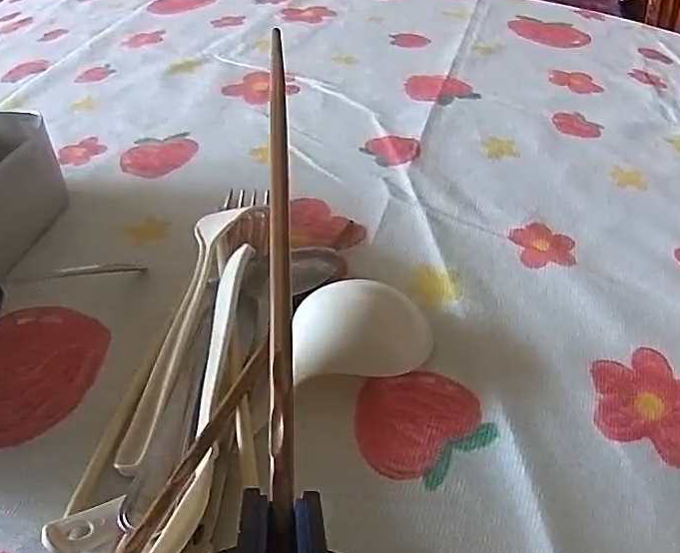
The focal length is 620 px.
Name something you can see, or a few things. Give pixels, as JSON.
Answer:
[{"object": "long brown chopstick", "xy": [278, 284]}]

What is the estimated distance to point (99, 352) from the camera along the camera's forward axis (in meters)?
0.248

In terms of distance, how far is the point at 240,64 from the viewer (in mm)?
469

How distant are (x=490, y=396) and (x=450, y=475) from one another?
0.039 meters

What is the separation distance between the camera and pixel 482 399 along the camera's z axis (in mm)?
228

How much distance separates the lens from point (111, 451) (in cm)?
21.1

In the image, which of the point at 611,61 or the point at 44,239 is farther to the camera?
the point at 611,61

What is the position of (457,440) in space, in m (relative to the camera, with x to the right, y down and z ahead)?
(0.043, 0.058, 0.214)

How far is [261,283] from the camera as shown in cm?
24.8

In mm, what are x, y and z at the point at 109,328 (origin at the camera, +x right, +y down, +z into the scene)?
(-102, 22, 259)

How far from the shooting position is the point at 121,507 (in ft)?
0.620

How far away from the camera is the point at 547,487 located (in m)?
0.199

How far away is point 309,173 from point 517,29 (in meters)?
0.314

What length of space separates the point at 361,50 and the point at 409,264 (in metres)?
0.265

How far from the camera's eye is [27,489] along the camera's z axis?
19.8 centimetres

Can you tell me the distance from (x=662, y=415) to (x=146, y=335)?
8.63 inches

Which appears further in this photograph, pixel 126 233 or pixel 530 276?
pixel 126 233

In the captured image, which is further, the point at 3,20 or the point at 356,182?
the point at 3,20
